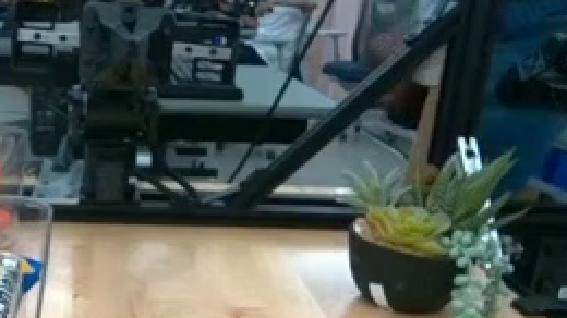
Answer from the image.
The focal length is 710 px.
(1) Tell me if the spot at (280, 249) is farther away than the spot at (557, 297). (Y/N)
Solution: N
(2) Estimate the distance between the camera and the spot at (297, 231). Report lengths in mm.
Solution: 760 mm
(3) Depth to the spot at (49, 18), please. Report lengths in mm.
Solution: 564 mm
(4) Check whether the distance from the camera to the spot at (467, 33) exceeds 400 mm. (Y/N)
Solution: Y
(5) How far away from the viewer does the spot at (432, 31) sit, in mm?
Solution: 766 mm
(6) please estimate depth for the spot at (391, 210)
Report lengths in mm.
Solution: 591 mm
